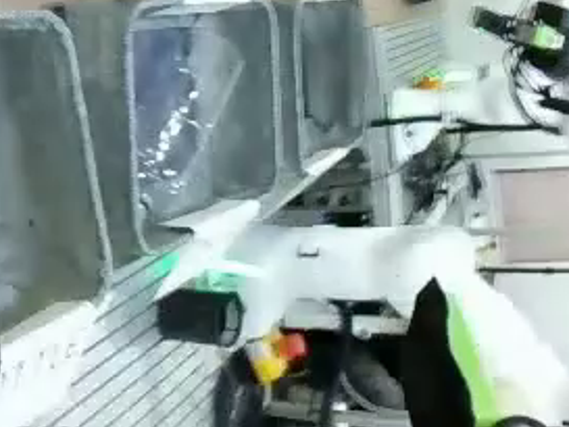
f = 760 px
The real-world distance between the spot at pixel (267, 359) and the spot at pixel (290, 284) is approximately 172 millimetres.
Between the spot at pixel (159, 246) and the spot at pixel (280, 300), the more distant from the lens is the spot at pixel (280, 300).
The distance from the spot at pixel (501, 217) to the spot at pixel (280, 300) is 1961 millimetres.
